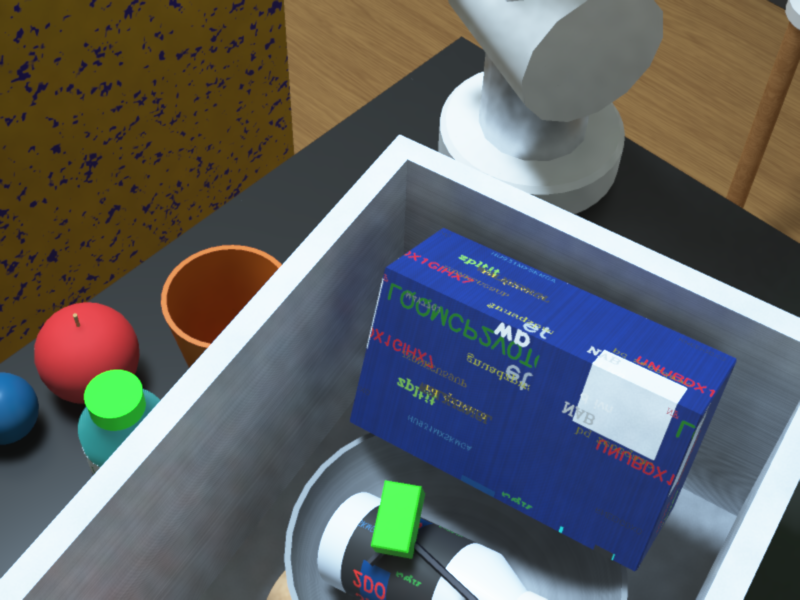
Q: Hey, which is nearer the camera, the spot at pixel 494,246 or the block near 398,519?
A: The block near 398,519.
Q: Need depth of the spot at pixel 512,401 from the camera.
A: 56.9 centimetres.
Q: How far off is the box near 537,392 from whoever took this picture?
A: 56.0 centimetres.
Q: The spot at pixel 482,541 and the spot at pixel 115,212: which is further from the camera?
A: The spot at pixel 115,212.
Q: Identify whichever of the spot at pixel 381,121 and the spot at pixel 325,101 lies farther from the camera.
A: The spot at pixel 325,101.
Q: From the camera, how far is the spot at pixel 301,43?
A: 203.4 centimetres.
